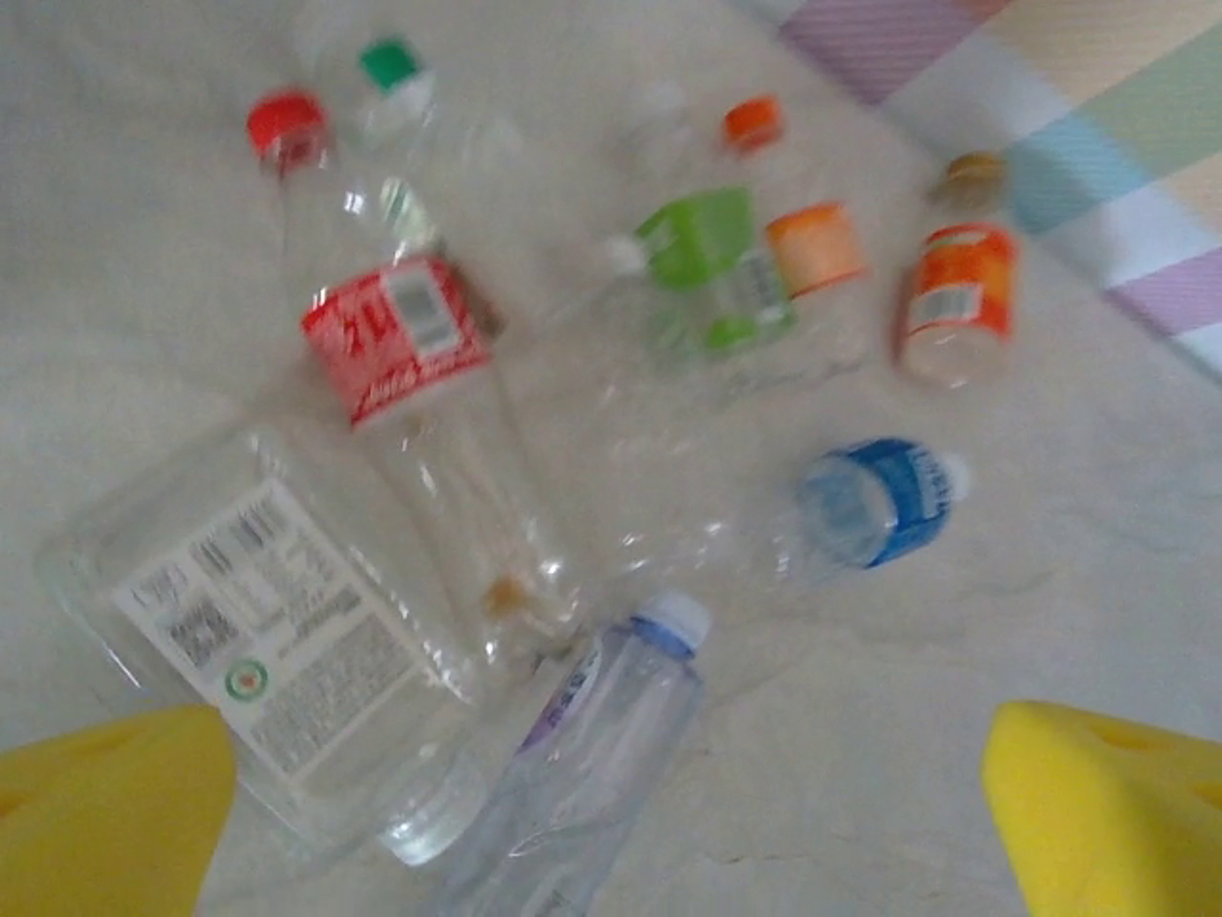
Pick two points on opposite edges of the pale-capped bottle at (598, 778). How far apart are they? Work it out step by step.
True size ~ 5.5 cm
Edges: (525, 738), (644, 804)
Size in the image = sqrt((644 - 525)**2 + (804 - 738)**2) = 136 px
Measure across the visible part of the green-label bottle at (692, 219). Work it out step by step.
True size ~ 5.4 cm
Edges: (641, 240), (748, 198)
Size in the image = sqrt((748 - 641)**2 + (240 - 198)**2) = 115 px
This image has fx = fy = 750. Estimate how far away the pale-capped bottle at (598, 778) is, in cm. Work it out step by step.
Depth = focal length * true size / size in the image = 750 * 5.5 / 136 = 30.3 cm
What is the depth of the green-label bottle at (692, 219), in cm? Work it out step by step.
Depth = focal length * true size / size in the image = 750 * 5.4 / 115 = 35.2 cm
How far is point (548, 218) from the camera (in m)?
0.327
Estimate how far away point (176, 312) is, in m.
0.292
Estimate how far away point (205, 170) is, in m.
0.306
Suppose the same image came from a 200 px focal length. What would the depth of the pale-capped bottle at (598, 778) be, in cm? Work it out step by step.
Depth = focal length * true size / size in the image = 200 * 5.5 / 136 = 8.1 cm
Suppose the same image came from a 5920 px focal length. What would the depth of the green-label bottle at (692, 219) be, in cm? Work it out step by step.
Depth = focal length * true size / size in the image = 5920 * 5.4 / 115 = 278.0 cm
